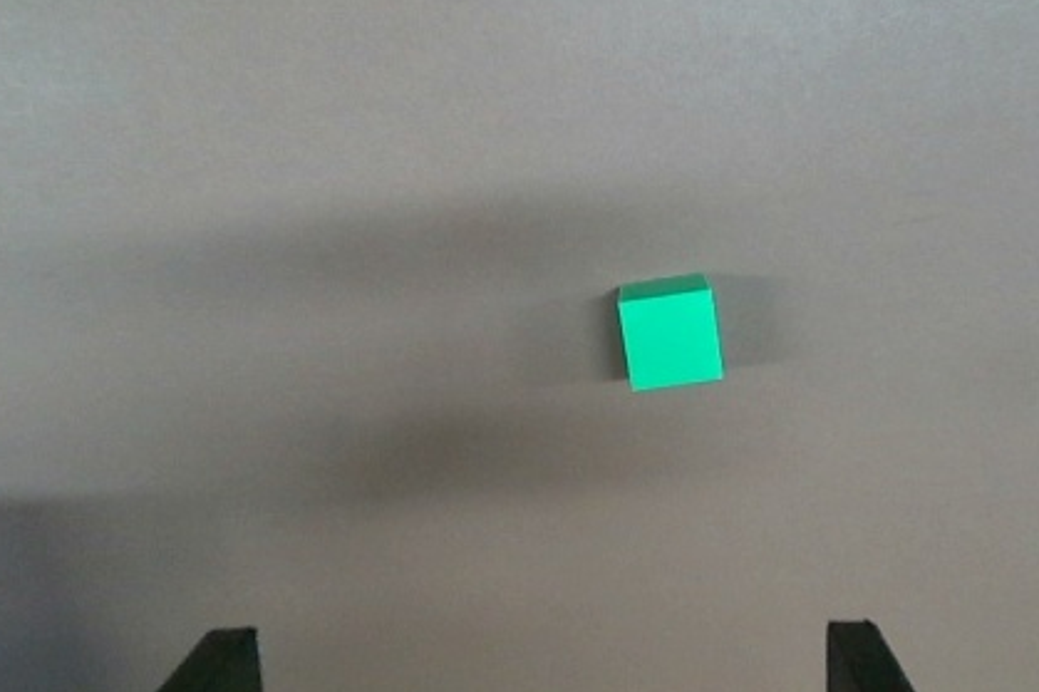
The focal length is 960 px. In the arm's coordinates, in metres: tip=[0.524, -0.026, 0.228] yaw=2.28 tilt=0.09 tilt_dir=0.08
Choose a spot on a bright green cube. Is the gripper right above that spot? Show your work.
Bright green cube: pixel (665, 313)
Where the gripper would land: (605, 332)
Offset right in the image ≈ 0.024 m
Offset up in the image ≈ 0.014 m
Image right, in the arm's axes = (cos(yaw), sin(yaw)) = (cos(2.28), sin(2.28)) = (-0.651, 0.759)
Image up, in the arm's axes = (-sin(yaw), cos(yaw)) = (-0.759, -0.651)
Move = offset right * image right + offset up * image up = 0.024 * (-0.651, 0.759) + 0.014 * (-0.759, -0.651) = (-0.026, 0.009) m
New position = tip + move = (0.524, -0.026) + (-0.026, 0.009) = (0.498, -0.017) m
Length of the move = sqrt((-0.026)^2 + 0.009^2) = 0.028 m
Lined up (within 0.02 m)? 0.028 >= 0.02, so no
